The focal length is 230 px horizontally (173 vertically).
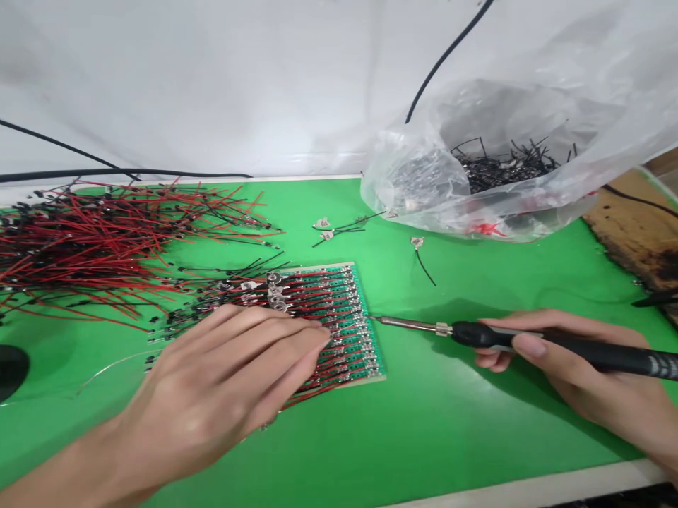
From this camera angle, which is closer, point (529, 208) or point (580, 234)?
point (529, 208)

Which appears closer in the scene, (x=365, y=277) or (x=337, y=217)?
(x=365, y=277)

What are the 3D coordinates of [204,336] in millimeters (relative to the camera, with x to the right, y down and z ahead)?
(-77, 63, 127)

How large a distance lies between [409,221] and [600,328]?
16.7cm

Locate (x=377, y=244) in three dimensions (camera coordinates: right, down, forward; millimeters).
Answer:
(40, -13, 238)

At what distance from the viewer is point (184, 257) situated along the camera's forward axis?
216 mm

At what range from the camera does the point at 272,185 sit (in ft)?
0.847

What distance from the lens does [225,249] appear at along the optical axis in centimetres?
22.0

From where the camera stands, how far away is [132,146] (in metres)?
0.234

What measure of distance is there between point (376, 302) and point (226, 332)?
0.423ft

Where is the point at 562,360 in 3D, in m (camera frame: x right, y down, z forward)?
(0.128, 0.081, 0.129)

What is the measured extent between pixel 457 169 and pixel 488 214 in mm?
62

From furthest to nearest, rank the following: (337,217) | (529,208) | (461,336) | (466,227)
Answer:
(337,217), (466,227), (529,208), (461,336)

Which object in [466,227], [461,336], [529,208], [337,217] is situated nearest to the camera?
[461,336]

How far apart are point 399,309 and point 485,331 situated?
70 millimetres

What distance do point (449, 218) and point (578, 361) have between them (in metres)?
0.154

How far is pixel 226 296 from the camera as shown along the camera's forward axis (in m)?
0.188

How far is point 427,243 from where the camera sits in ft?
0.797

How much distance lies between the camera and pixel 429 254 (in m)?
0.236

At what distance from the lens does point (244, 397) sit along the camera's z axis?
10.1 centimetres

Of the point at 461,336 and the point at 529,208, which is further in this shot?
the point at 529,208

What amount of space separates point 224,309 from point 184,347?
0.034 meters

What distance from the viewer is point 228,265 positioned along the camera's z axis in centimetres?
21.5
